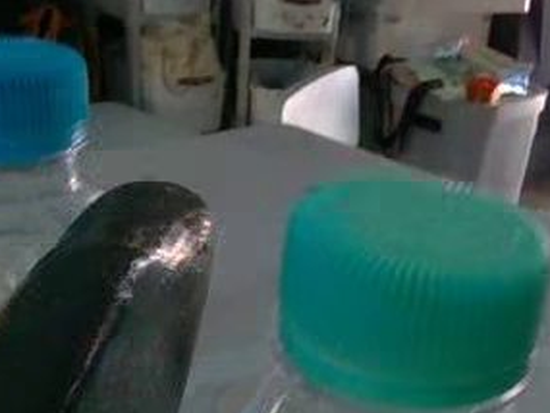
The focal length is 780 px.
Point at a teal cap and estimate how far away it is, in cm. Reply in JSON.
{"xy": [415, 286], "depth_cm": 7.9}
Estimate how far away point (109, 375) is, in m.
0.065
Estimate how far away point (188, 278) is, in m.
0.088
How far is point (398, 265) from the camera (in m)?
0.080
